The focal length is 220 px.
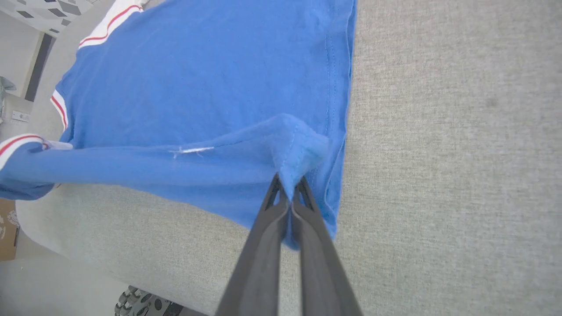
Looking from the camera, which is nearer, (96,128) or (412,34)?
(412,34)

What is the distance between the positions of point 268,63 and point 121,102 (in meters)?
0.214

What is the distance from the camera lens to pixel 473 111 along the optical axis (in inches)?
5.25

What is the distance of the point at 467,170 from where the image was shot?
0.130 metres

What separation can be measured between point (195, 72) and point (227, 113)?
70 mm

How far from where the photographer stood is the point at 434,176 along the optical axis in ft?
0.448

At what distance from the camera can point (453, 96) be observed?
5.44 inches

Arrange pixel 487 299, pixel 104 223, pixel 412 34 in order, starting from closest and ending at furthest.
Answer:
pixel 487 299 < pixel 412 34 < pixel 104 223

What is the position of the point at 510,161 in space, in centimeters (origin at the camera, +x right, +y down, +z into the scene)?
(13.5, 0.2, 12.3)

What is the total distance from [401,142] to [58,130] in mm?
504

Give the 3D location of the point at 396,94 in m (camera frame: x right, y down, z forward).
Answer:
(0.081, -0.044, 0.151)

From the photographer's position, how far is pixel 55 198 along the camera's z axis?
1.072ft

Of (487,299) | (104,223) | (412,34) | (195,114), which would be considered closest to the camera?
(487,299)

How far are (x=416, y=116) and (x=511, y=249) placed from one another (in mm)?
94

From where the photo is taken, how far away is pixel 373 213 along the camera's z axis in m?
0.148

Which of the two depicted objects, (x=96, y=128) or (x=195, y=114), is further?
(x=96, y=128)

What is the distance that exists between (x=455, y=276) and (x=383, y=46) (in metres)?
0.160

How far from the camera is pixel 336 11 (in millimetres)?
179

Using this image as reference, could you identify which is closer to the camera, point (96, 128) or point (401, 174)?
point (401, 174)

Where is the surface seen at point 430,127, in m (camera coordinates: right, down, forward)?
(0.098, -0.019, 0.141)

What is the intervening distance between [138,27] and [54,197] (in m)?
0.296

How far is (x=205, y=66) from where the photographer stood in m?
0.228

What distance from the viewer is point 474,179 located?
0.421ft
